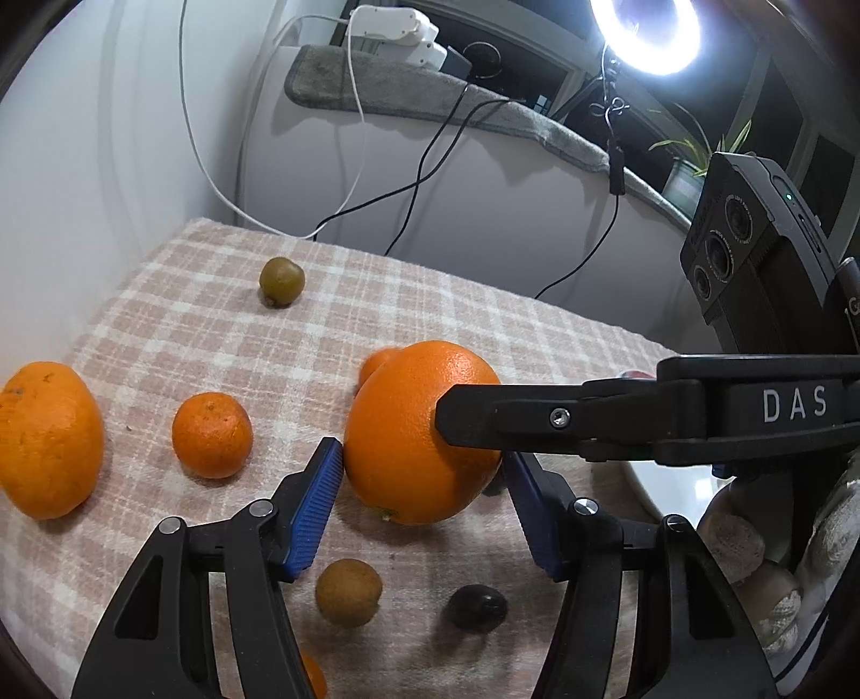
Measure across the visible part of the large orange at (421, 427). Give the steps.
Real size ≈ 6.8 cm
Edges: (421, 342), (423, 525)
Size in the image = √((423 − 421)² + (525 − 342)²) = 183 px
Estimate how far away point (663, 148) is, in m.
0.453
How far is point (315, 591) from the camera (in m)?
0.095
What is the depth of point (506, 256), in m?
0.470
